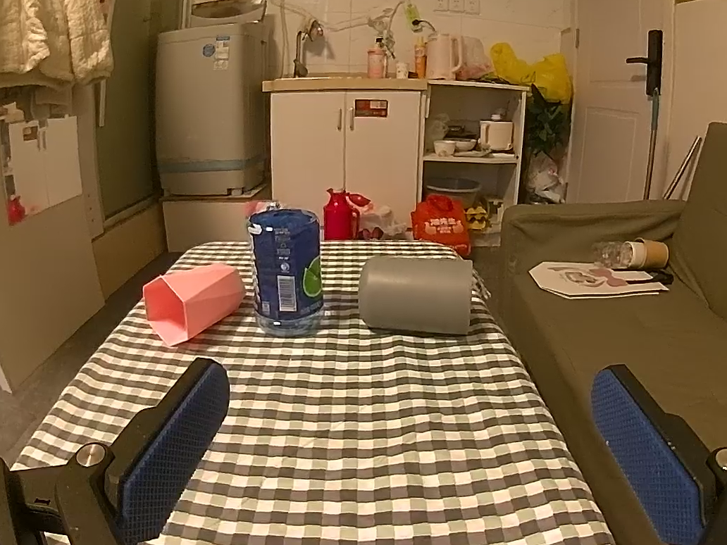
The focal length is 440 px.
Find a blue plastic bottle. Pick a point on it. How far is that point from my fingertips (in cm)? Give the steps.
Where the fingertips would meet: at (417, 357), depth ≈ 12.9 cm
Blue plastic bottle: at (286, 236), depth ≈ 36.7 cm
Forward = object depth - fingertip depth = 36.7 - 12.9 = 23.8 cm
Right of the fingertips ≈ -11.1 cm
Down from the fingertips ≈ -3.7 cm
Total distance = √(forward² + right² + down²) = √(23.8² + (-11.1)² + (-3.7)²) = 26.5 cm
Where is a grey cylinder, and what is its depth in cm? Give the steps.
Pixel: (404, 293)
Opposite edges: (359, 291), (470, 297)
Apparent size = √((470 - 359)² + (297 - 291)²) = 111 px
Physical size ≈ 10.2 cm
Depth = focal length × physical size / apparent size = 440 × 10.2 / 111 = 40.4 cm
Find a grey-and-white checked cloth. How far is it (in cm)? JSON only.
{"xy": [387, 506], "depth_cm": 22.0}
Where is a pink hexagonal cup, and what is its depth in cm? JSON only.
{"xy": [192, 300], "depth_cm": 35.2}
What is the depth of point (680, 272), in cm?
104.0
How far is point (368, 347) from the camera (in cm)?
38.8
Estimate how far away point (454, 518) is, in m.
0.213
